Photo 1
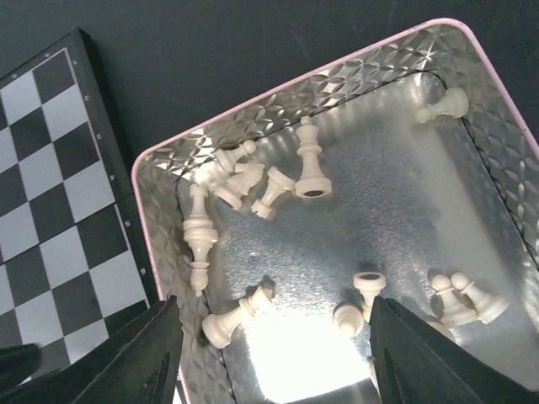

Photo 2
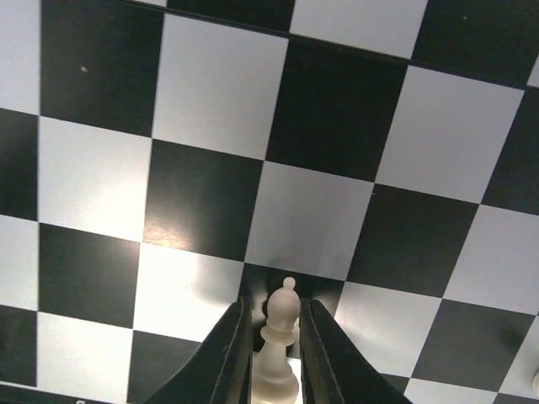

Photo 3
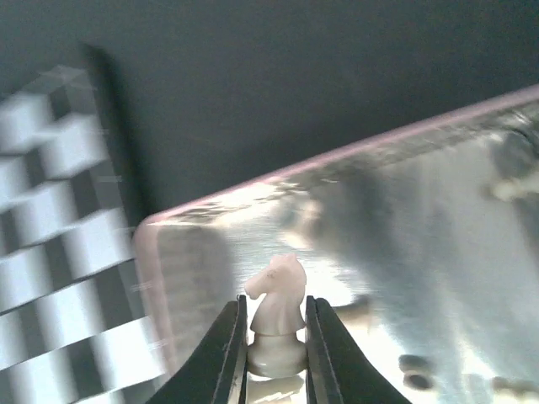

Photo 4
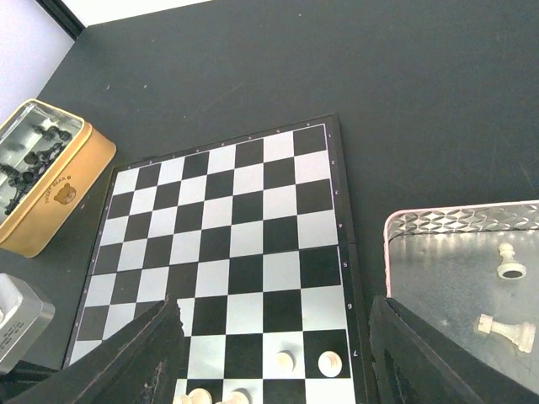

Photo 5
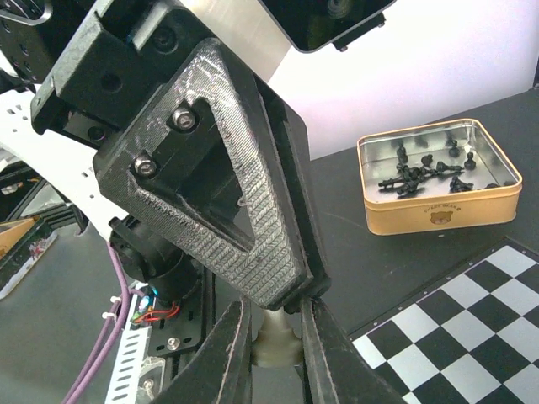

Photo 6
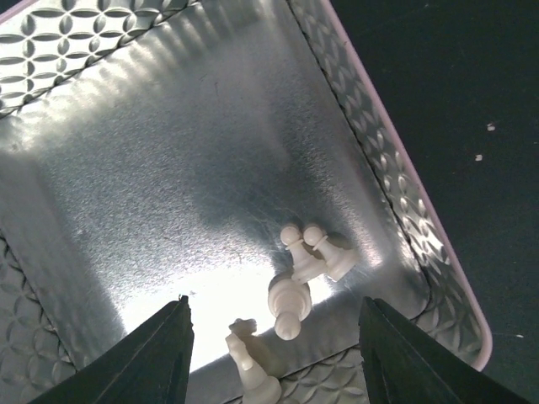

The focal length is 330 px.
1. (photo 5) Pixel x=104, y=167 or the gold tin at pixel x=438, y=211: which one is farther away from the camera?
My answer is the gold tin at pixel x=438, y=211.
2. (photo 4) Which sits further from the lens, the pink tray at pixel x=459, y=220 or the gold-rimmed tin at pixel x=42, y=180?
The gold-rimmed tin, I'd say.
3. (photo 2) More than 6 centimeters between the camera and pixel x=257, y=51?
yes
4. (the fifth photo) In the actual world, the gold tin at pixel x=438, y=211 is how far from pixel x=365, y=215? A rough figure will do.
~11 centimeters
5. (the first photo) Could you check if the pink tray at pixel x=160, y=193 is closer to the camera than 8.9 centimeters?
no
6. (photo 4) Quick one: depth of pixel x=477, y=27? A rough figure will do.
Somewhere near 34 centimeters.
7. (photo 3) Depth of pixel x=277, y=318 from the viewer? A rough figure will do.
I'd estimate 9 centimeters.
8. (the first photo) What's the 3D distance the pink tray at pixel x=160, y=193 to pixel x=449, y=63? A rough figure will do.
~17 centimeters
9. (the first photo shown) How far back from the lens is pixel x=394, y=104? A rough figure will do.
Roughly 19 centimeters from the viewpoint.
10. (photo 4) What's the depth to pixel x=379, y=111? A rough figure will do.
Roughly 33 centimeters.
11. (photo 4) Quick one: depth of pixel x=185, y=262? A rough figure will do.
I'd say 31 centimeters.
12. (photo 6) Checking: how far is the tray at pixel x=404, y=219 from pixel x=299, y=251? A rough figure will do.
I get 5 centimeters.
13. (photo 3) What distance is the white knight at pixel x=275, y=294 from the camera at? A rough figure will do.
It's 9 centimeters away.
